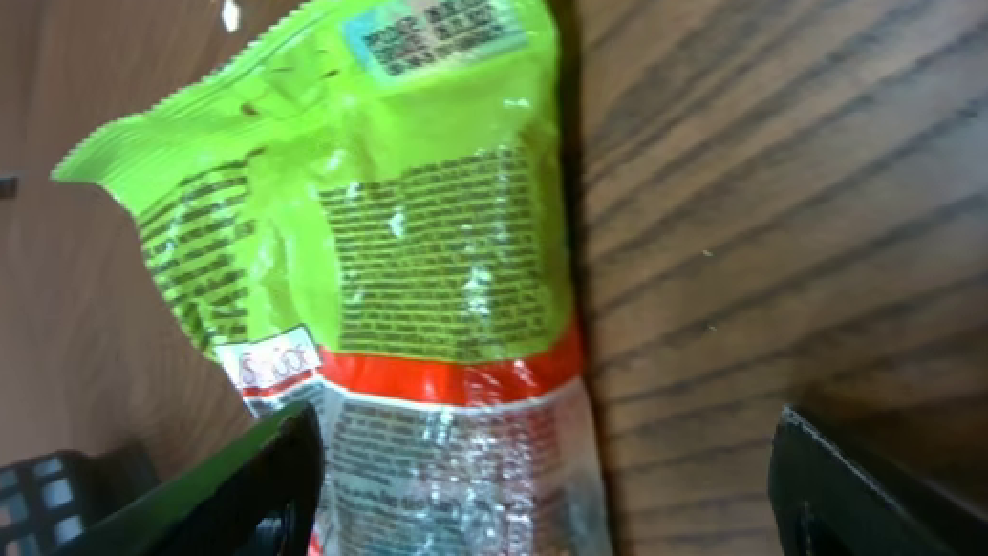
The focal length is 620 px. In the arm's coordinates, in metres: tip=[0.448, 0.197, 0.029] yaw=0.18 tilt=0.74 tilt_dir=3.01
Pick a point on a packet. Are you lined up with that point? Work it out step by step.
Packet: pixel (333, 182)
Spot straight below the gripper: (670, 354)
Error right in the picture ≈ -0.069 m
Error up in the picture ≈ 0.030 m
Picture right, in the arm's axes = (cos(yaw), sin(yaw)) = (cos(0.18), sin(0.18)) = (0.984, 0.179)
Picture up, in the arm's axes = (-sin(yaw), cos(yaw)) = (-0.179, 0.984)
Move = error right · picture right + error up · picture up = -0.069 · (0.984, 0.179) + 0.030 · (-0.179, 0.984) = (-0.073, 0.017) m
New position = tip + move = (0.448, 0.197) + (-0.073, 0.017) = (0.375, 0.214) m
Length of the move = √((-0.073)² + 0.017²) = 0.075 m
Lined up (within 0.02 m)? 0.075 ≥ 0.02, so no
